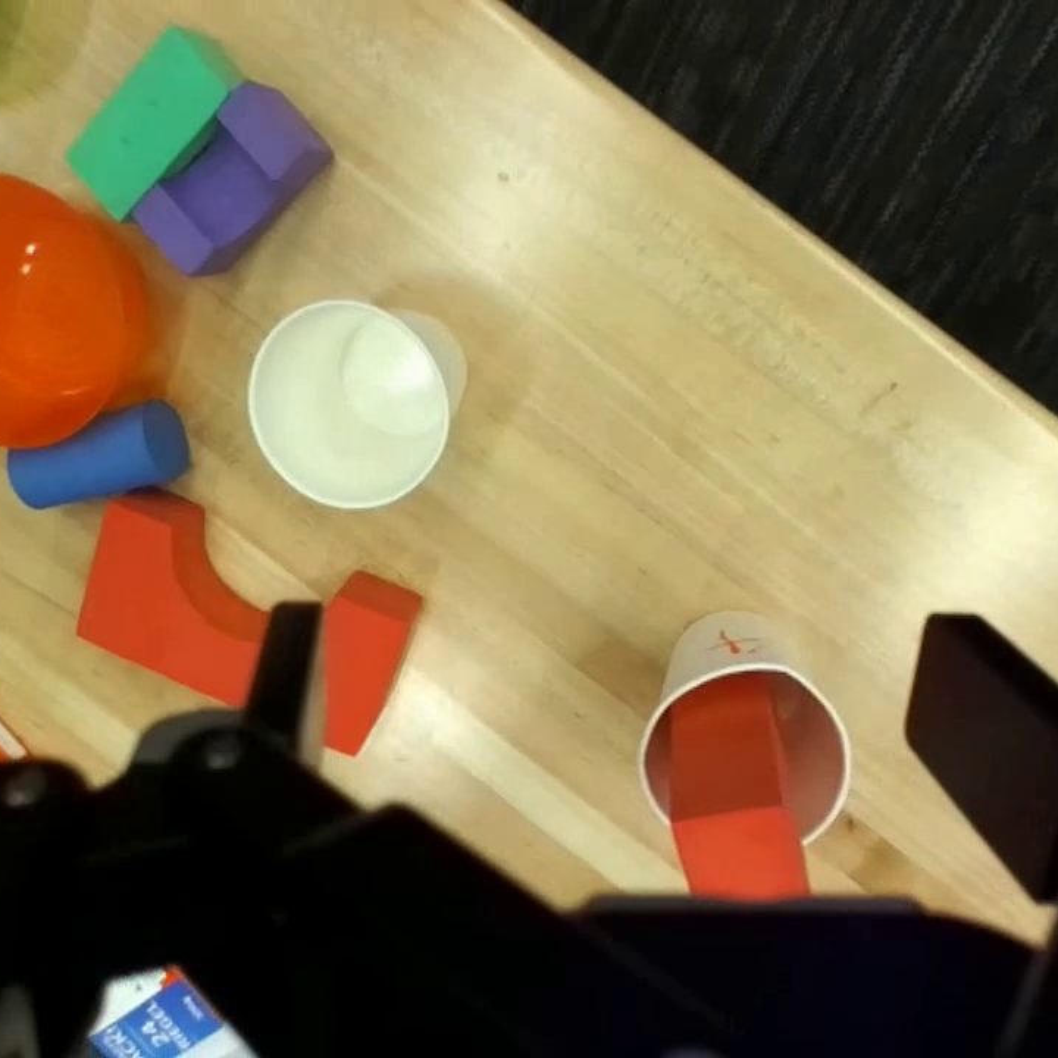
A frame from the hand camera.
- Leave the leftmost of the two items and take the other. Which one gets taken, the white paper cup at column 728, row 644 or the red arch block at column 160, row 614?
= the white paper cup
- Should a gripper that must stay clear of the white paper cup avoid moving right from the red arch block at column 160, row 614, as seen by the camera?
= yes
